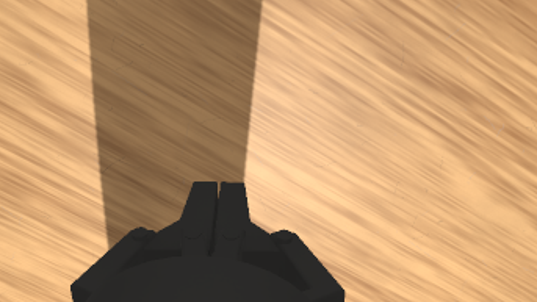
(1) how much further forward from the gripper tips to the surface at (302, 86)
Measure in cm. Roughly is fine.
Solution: 21 centimetres
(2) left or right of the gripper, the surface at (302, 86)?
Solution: right
